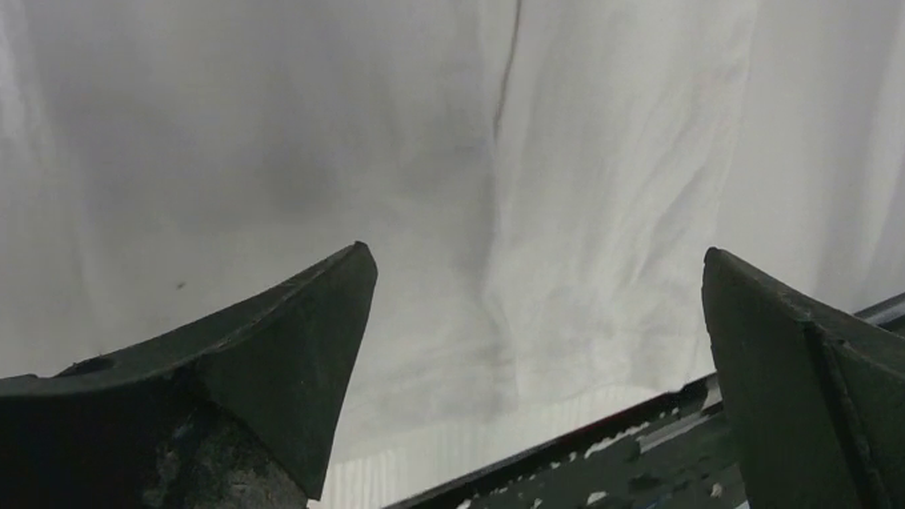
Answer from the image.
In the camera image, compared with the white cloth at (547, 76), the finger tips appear lower.
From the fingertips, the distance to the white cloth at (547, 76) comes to 71 millimetres.
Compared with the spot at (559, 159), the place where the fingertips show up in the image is lower.
